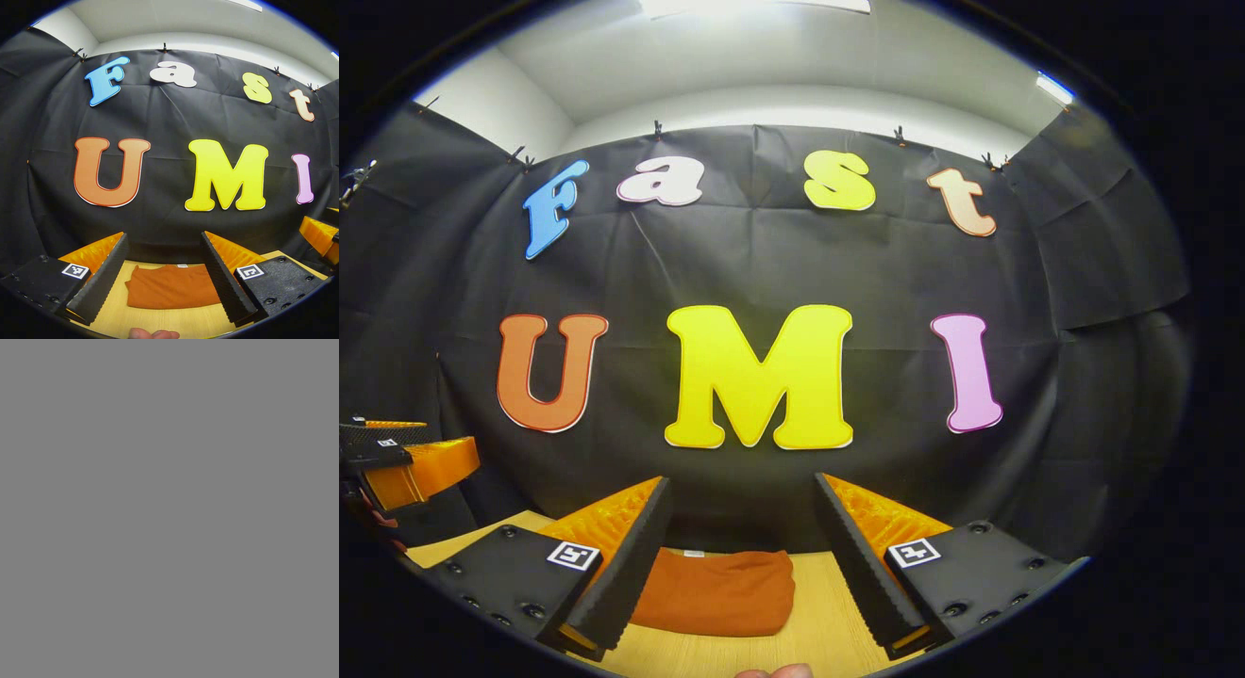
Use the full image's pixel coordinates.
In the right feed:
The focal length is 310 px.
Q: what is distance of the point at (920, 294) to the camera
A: 62.9 cm or so.
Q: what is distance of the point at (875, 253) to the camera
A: 64.4 cm or so.
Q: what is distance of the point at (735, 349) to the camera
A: 54.0 cm or so.
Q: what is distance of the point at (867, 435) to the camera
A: 53.6 cm or so.
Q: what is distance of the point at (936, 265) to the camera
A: 65.5 cm or so.
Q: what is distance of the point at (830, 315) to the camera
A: 57.9 cm or so.
